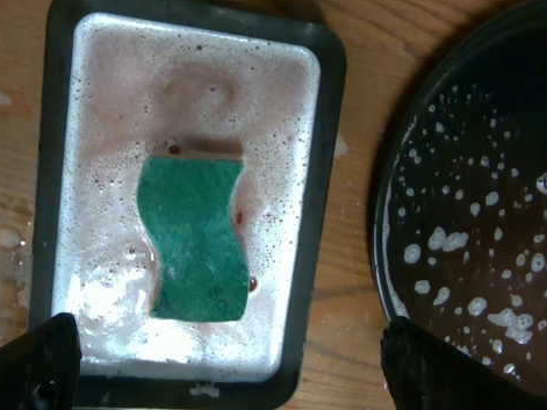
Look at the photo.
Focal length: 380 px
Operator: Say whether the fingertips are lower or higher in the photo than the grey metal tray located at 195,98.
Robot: lower
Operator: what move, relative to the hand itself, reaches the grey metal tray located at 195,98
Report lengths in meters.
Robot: left by 0.026, then up by 0.021, then forward by 0.201
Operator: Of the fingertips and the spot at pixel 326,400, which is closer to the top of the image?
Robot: the fingertips
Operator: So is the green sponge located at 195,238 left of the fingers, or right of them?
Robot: left
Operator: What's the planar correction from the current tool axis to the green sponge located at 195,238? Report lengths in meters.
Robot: left by 0.025, then down by 0.063
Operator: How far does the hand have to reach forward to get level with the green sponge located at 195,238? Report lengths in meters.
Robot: 0.149
